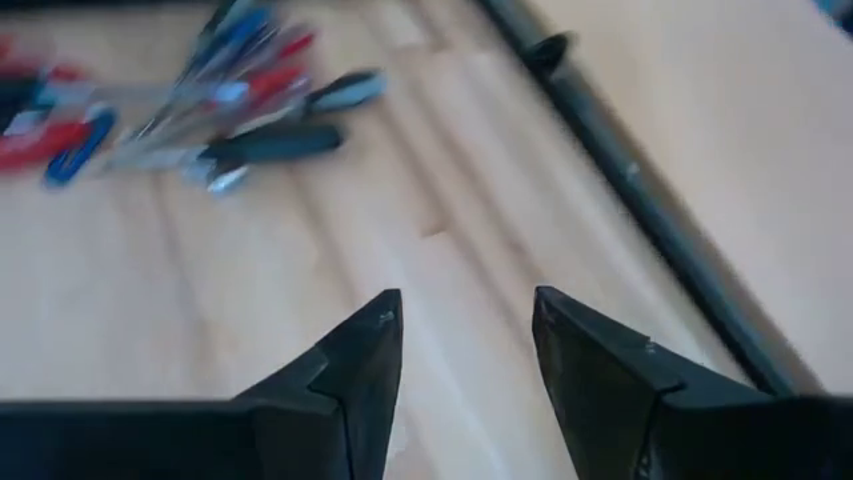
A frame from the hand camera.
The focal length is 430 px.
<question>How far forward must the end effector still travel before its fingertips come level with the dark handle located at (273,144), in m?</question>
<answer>0.266 metres</answer>
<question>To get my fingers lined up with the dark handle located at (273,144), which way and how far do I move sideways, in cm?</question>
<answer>left 13.6 centimetres</answer>
